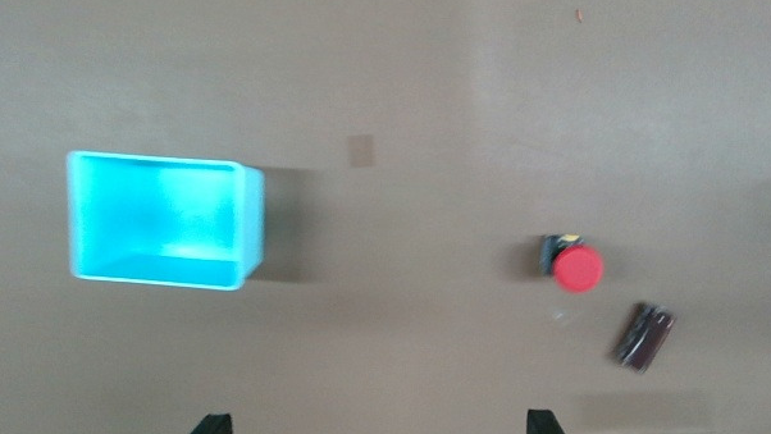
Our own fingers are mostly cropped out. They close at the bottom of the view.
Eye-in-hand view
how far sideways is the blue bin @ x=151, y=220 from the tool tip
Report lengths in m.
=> Roughly 0.25m to the left for the blue bin @ x=151, y=220.
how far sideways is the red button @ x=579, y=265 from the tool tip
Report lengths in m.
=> Roughly 0.14m to the right for the red button @ x=579, y=265.
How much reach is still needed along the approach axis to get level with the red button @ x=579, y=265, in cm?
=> Something like 24cm.
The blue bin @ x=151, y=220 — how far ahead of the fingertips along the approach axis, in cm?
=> 32cm more.
